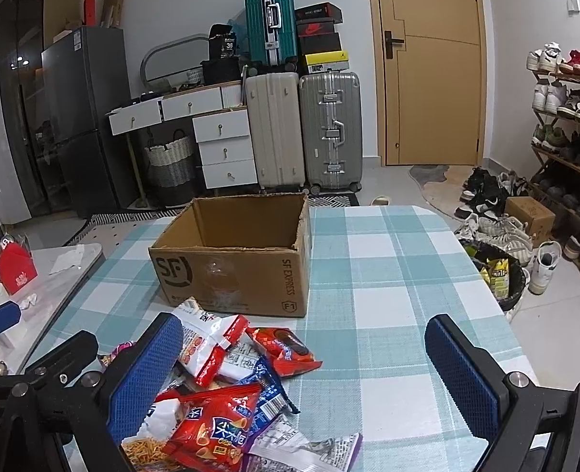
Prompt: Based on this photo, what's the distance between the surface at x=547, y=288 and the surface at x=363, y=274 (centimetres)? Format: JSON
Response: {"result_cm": 127.4}

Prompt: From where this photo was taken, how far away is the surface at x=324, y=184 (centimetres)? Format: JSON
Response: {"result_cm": 202.9}

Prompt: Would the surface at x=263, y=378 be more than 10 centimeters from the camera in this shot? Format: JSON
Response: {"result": true}

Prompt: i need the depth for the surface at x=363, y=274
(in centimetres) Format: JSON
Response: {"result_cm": 48.0}

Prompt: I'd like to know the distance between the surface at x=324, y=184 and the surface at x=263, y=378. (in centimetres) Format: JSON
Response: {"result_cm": 183.7}

